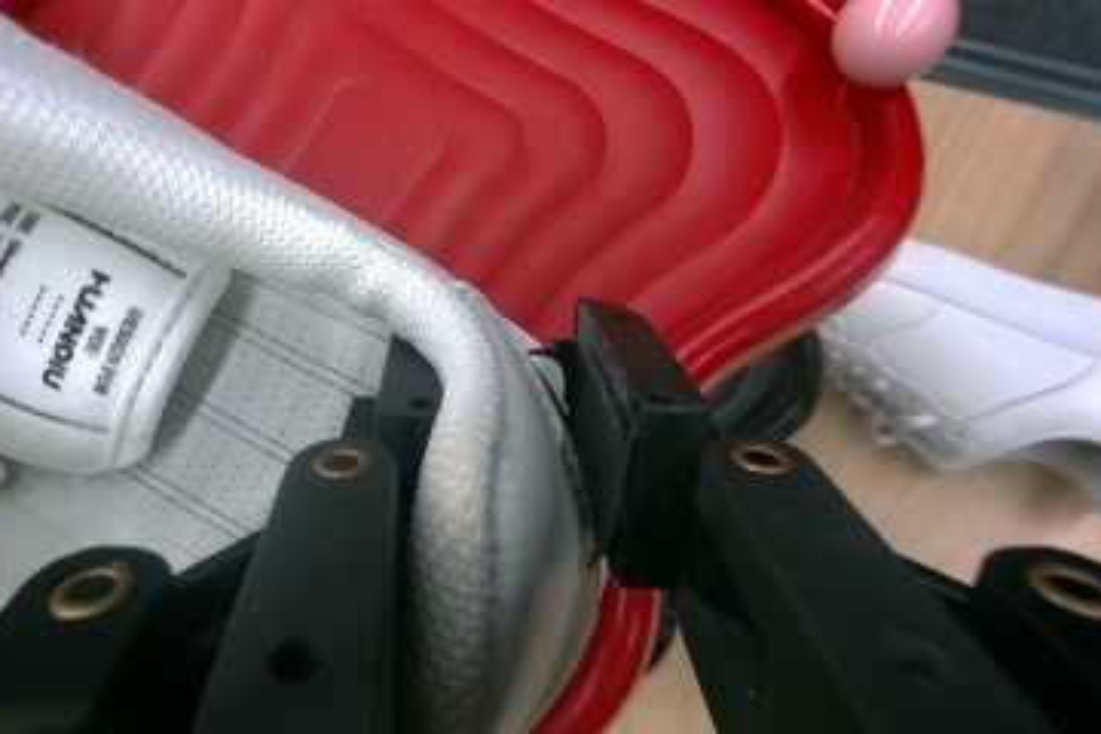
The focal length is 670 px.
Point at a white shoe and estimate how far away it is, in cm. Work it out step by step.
Pixel: (971, 350)
Endpoints: (952, 468), (1013, 275)
Span in the image = √((1013 − 952)² + (468 − 275)²) = 202 px
Actual span ≈ 11.9 cm
Distance from the camera = focal length × actual span ÷ span in the image = 670 × 11.9 ÷ 202 = 39.5 cm
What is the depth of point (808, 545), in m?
0.062
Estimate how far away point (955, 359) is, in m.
0.381
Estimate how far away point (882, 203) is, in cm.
19.8
